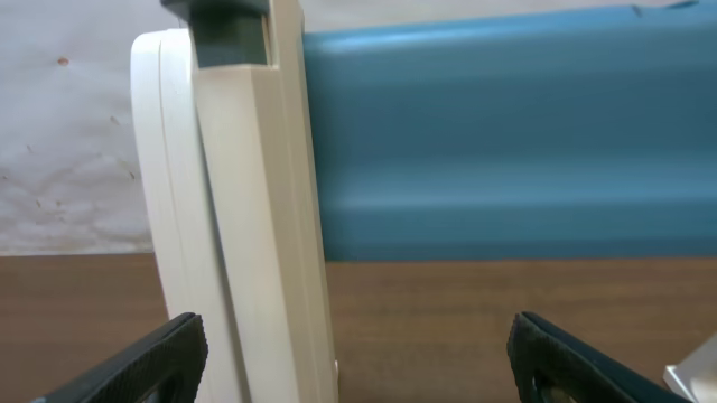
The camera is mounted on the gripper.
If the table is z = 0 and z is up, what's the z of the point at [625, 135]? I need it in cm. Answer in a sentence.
Relative to the table, the height of the point at [625, 135] is 23.6 cm.
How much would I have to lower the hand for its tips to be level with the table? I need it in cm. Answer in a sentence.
The tool tip's height over the table is 20.4 cm.
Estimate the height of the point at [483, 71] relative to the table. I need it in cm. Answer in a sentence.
Relative to the table, the height of the point at [483, 71] is 25.7 cm.
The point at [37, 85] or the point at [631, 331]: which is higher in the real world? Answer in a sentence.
Of the point at [37, 85] and the point at [631, 331], the point at [37, 85] is higher.
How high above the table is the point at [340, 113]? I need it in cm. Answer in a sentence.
Measured up from the table, the point at [340, 113] is at 24.7 cm.
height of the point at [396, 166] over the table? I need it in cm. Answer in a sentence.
Measured up from the table, the point at [396, 166] is at 22.8 cm.
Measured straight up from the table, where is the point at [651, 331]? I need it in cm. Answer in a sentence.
Measured up from the table, the point at [651, 331] is at 0.0 cm.
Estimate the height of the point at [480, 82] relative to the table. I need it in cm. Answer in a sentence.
The point at [480, 82] is 25.4 cm above the table.
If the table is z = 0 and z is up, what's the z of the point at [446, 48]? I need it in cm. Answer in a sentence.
The point at [446, 48] is 26.4 cm above the table.
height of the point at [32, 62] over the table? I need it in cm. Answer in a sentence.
The point at [32, 62] is 24.8 cm above the table.
